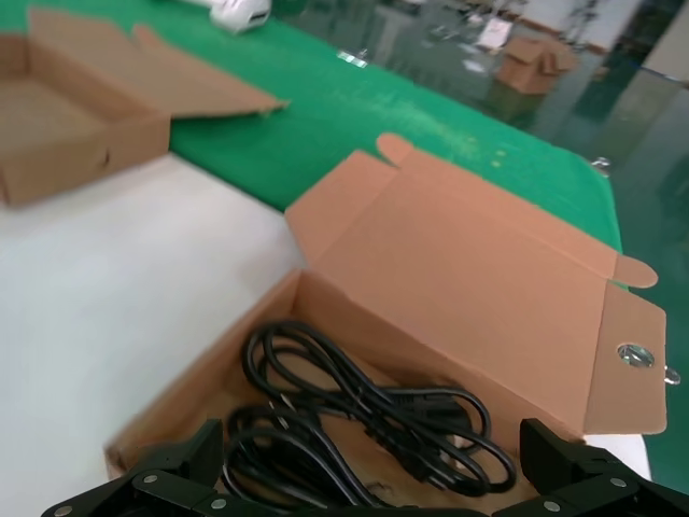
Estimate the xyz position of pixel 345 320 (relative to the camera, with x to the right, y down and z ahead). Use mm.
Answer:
(-1, 47, 329)

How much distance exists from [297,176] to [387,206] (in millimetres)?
163

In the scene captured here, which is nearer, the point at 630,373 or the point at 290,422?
the point at 290,422

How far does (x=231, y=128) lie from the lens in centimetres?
55.9

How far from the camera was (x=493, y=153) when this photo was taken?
0.758 meters

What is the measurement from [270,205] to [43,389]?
0.276 metres

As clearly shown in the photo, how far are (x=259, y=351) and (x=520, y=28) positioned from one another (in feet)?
24.255

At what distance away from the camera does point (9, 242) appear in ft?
1.110

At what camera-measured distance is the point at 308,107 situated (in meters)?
0.683

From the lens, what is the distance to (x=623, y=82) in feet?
19.270

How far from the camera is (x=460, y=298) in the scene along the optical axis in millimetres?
345

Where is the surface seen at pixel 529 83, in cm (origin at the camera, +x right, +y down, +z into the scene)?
(182.5, -176.5, 417.9)

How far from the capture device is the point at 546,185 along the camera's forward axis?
71.9cm

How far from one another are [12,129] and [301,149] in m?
0.324

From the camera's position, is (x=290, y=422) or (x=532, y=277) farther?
(x=532, y=277)

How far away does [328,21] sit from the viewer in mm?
4406

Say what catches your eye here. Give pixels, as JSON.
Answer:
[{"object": "cables", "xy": [356, 409]}]

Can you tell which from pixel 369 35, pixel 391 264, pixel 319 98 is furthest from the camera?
pixel 369 35
